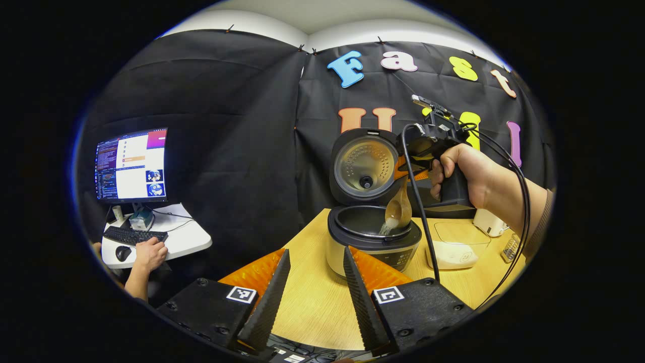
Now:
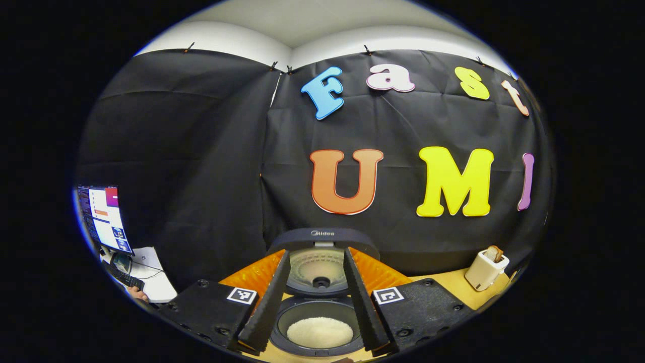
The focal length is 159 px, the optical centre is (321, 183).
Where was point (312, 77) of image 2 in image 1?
[336, 58]
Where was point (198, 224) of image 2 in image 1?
[237, 168]
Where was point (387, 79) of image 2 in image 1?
[396, 62]
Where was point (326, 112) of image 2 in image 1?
[349, 82]
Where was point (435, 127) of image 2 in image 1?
[433, 95]
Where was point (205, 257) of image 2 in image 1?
[238, 202]
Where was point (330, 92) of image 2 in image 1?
[353, 68]
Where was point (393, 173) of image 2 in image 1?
[404, 124]
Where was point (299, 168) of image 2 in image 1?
[329, 121]
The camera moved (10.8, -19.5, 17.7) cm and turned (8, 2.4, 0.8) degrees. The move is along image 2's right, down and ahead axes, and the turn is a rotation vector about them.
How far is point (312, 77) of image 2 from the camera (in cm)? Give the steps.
In image 1: (336, 58)
Lens distortion: too large to triangulate
Depth by eye ≈ 73.9 cm
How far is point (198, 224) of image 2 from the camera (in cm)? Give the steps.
In image 1: (237, 168)
Lens distortion: too large to triangulate
Depth by eye ≈ 57.1 cm
